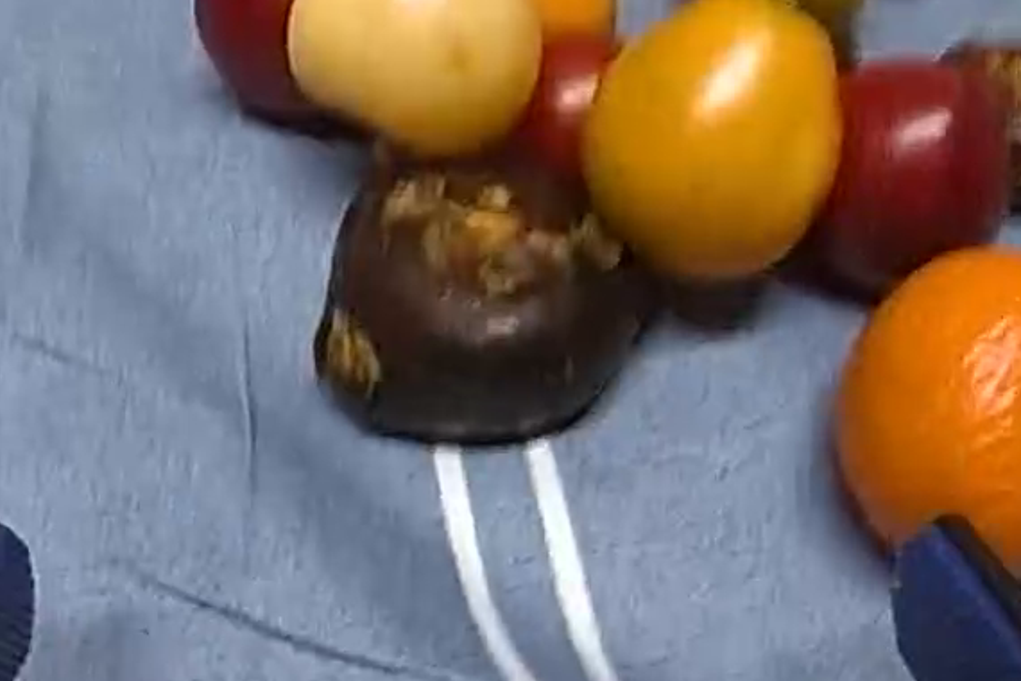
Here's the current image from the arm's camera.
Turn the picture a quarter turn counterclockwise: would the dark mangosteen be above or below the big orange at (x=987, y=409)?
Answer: Below.
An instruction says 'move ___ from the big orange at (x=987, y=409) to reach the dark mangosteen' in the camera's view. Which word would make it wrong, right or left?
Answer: Right.
